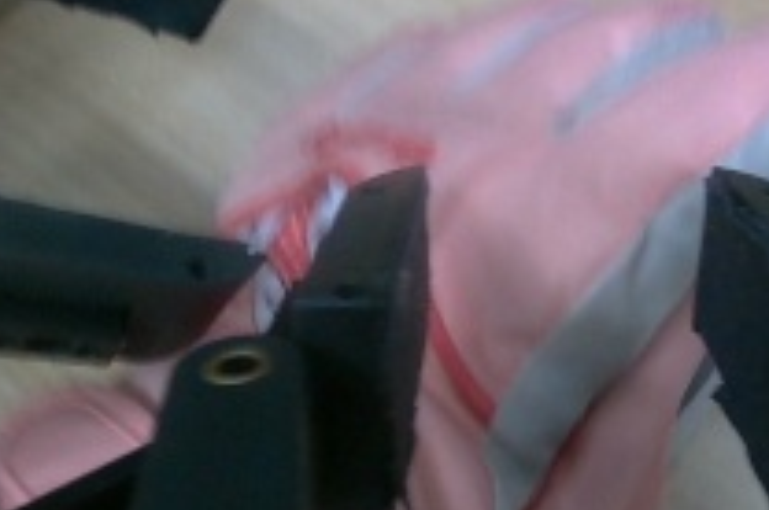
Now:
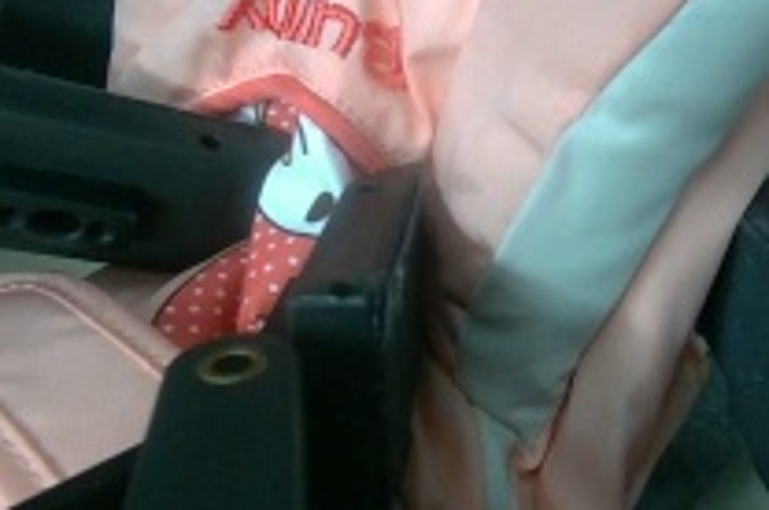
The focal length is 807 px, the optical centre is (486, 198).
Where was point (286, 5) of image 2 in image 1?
moved
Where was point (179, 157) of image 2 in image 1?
moved
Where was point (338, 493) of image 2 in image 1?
on the gripper
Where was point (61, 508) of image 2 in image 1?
on the gripper
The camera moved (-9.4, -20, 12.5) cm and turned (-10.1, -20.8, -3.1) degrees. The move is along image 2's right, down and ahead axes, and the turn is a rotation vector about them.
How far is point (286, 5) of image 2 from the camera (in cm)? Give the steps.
Same point in image 1: it moved, so can't triangulate
Depth ≈ 9.3 cm
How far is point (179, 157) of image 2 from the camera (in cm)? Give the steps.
Same point in image 1: it moved, so can't triangulate
Depth ≈ 8.8 cm
